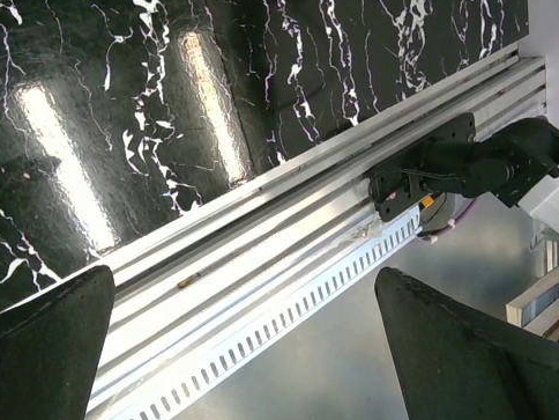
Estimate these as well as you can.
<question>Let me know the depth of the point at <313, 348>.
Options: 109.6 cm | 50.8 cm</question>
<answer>50.8 cm</answer>
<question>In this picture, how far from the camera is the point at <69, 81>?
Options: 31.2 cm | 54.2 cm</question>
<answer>31.2 cm</answer>
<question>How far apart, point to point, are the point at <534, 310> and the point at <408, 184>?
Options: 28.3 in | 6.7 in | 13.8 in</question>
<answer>13.8 in</answer>
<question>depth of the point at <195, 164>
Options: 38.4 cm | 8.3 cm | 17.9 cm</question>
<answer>38.4 cm</answer>
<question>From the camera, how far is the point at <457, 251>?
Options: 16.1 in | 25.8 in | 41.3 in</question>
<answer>25.8 in</answer>
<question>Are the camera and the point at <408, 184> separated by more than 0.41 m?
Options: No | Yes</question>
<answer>Yes</answer>
